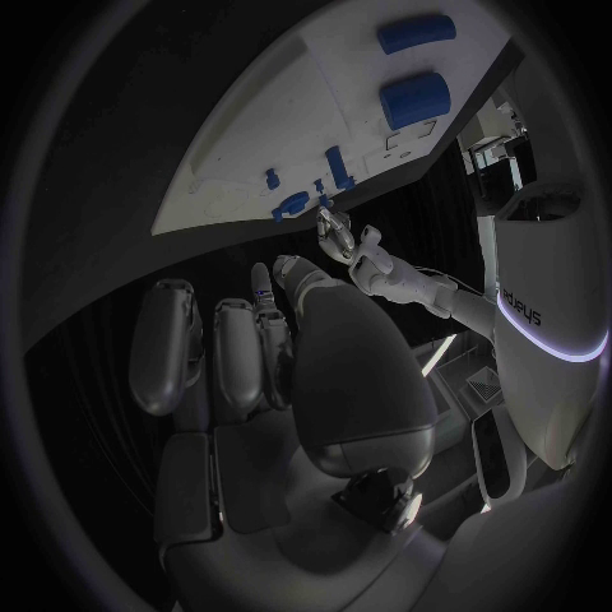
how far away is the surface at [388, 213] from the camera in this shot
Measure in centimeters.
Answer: about 105.7 centimeters
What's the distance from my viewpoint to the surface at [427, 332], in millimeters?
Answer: about 1271 millimeters
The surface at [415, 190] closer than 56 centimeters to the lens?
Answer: no
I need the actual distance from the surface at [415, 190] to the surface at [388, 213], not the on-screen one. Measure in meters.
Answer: about 0.306 meters
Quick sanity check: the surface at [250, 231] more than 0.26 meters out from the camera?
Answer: yes
